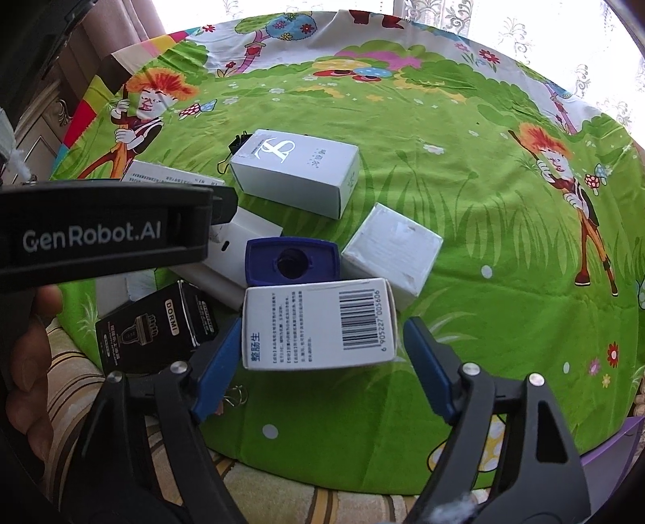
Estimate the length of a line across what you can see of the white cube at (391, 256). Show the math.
True size: about 4.4 cm
Edges: (354, 234), (427, 277)
Size in the image = sqrt((427 - 354)^2 + (277 - 234)^2) = 85 px
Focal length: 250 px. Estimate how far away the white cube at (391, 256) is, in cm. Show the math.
Depth = focal length * true size / size in the image = 250 * 4.4 / 85 = 12.9 cm
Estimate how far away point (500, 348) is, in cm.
12.8
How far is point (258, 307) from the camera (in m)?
0.110
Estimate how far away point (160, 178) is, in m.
0.113
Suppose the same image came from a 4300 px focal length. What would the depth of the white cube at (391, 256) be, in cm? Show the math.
Depth = focal length * true size / size in the image = 4300 * 4.4 / 85 = 222.6 cm
